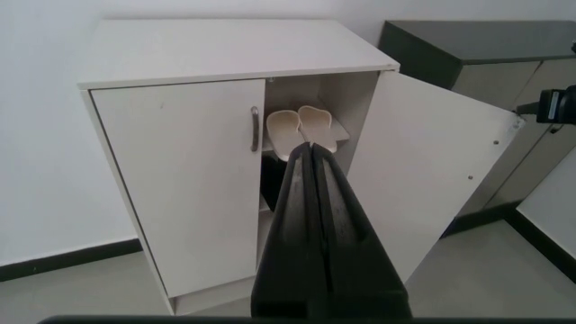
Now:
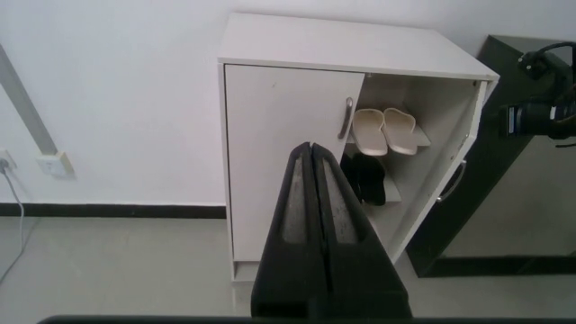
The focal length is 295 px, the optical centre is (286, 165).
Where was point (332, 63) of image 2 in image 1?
[225, 72]
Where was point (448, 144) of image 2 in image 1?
[365, 136]
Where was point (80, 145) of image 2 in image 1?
out of view
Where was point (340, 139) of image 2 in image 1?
[254, 151]
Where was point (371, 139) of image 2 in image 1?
[289, 143]
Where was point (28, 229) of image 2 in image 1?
out of view
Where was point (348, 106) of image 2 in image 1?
[255, 115]
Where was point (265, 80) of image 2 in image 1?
[148, 101]
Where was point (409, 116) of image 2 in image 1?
[324, 112]
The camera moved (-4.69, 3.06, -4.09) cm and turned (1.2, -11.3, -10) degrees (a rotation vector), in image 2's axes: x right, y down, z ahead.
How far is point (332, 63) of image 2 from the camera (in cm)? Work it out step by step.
In image 1: (225, 72)
Lens distortion: small
Corrected for the turn = (225, 72) rotated by (-1.2, 11.3, 10) degrees = (300, 76)
Disparity in x = 300 − 332 = -32 px
Pixels from centre = 300 − 286 = 14 px
Depth = (focal length × move right − pixels from centre × move ahead) / disparity = (295 × (-4.69) − 14 × (-4.09)) / (-32) = (-1383.55 − (-57.26)) / (-32) = -1326.29 / (-32) = 41.4 cm
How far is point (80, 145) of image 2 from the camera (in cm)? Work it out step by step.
In image 1: out of view, so can't triangulate
Depth ≈ 73.8 cm
